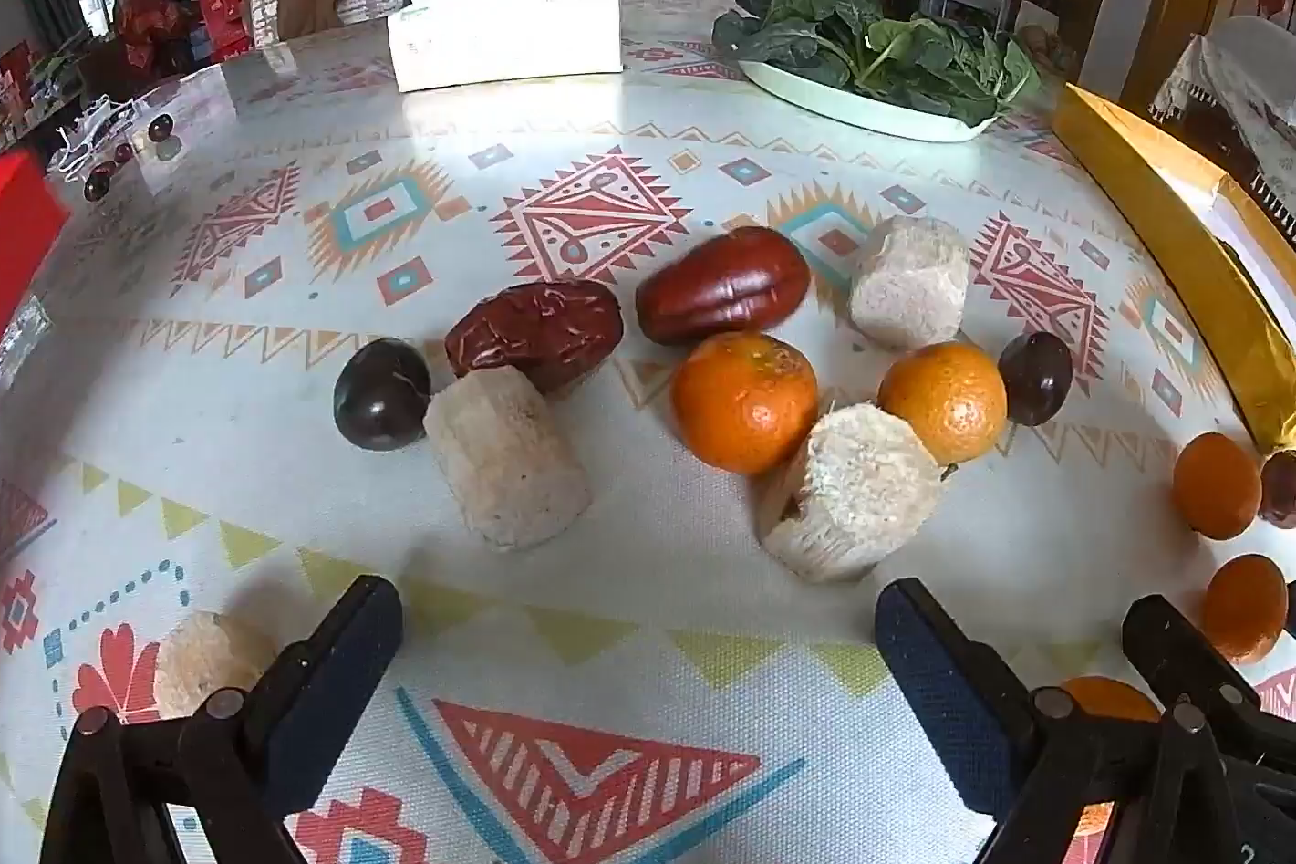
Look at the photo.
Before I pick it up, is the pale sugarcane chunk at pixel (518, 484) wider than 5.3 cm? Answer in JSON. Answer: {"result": false}
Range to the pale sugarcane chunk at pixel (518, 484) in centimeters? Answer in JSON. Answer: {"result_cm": 10.2}
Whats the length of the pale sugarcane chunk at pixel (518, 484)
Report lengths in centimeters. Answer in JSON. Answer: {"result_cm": 3.8}
